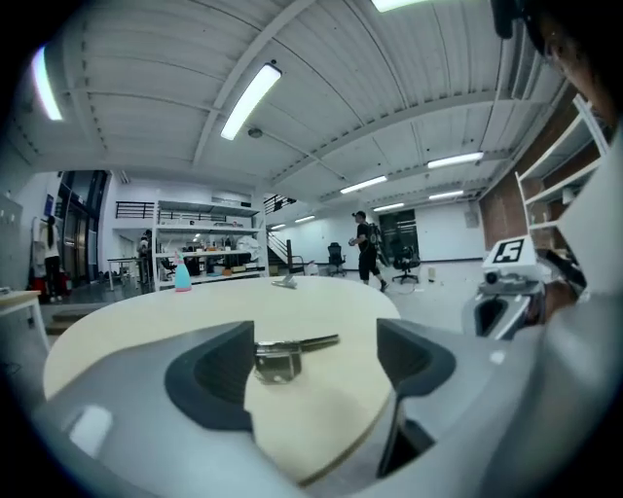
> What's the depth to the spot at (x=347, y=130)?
Relative to the camera, the spot at (x=347, y=130) sits at a depth of 193.0 centimetres.
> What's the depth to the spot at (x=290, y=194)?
Relative to the camera, the spot at (x=290, y=194) sits at a depth of 389.3 centimetres.
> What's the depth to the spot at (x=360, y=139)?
Relative to the camera, the spot at (x=360, y=139) sits at a depth of 193.0 centimetres.
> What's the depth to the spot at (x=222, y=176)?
Relative to the camera, the spot at (x=222, y=176) sits at a depth of 277.2 centimetres.
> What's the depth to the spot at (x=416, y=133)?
Relative to the camera, the spot at (x=416, y=133) sits at a depth of 178.0 centimetres.
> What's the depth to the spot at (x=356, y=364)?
Relative to the camera, the spot at (x=356, y=364) sits at a depth of 13.9 centimetres.
